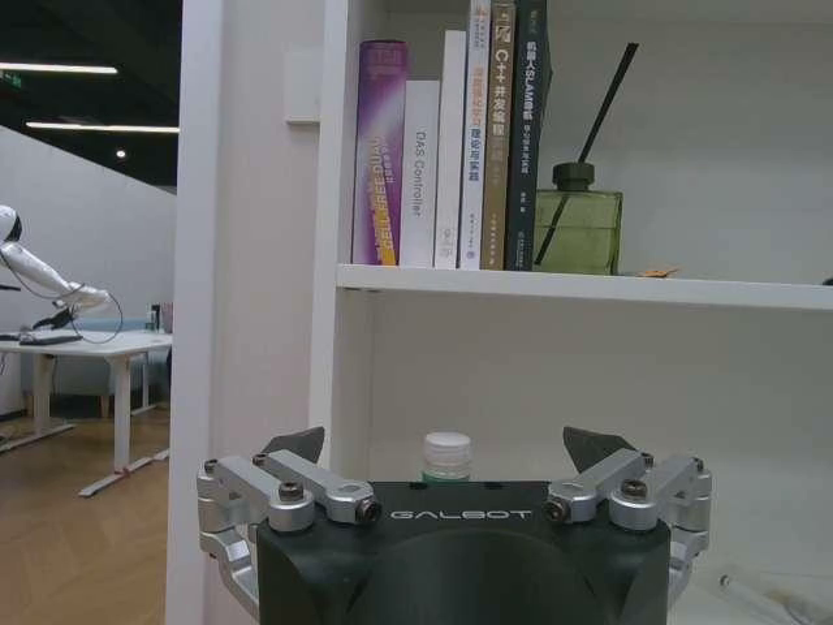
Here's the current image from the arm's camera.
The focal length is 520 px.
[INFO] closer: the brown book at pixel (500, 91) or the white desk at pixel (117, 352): the brown book
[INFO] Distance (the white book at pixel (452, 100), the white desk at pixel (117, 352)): 2.644 meters
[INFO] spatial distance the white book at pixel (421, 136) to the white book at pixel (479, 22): 0.107 meters
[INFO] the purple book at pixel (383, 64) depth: 0.451 meters
